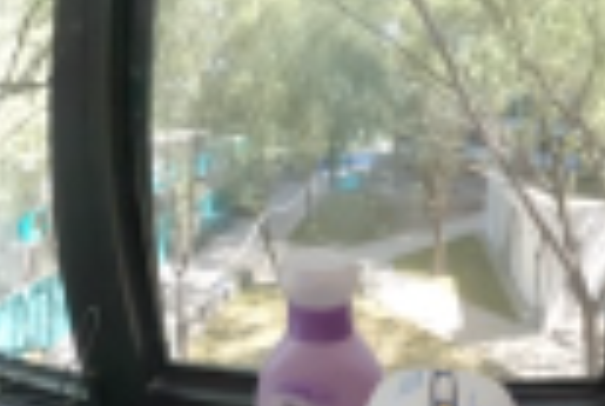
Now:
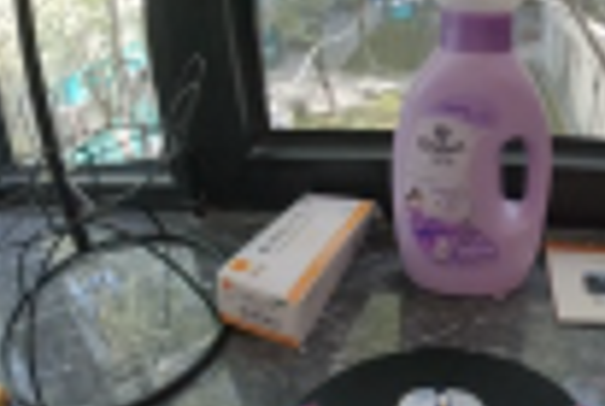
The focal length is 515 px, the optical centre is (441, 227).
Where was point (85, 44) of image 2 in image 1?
[10, 252]
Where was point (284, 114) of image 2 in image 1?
[179, 350]
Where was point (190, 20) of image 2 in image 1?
[90, 263]
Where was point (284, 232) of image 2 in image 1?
out of view
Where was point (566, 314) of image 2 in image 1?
out of view
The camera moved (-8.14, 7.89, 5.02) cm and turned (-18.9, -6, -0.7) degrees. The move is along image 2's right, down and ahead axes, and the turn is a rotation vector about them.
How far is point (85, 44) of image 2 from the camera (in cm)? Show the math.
Same point in image 1: (10, 252)
Lens distortion: too large to triangulate
Depth by eye: about 49.2 cm
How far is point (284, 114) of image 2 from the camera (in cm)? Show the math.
Same point in image 1: (179, 350)
Lens distortion: too large to triangulate
Depth by eye: about 54.9 cm
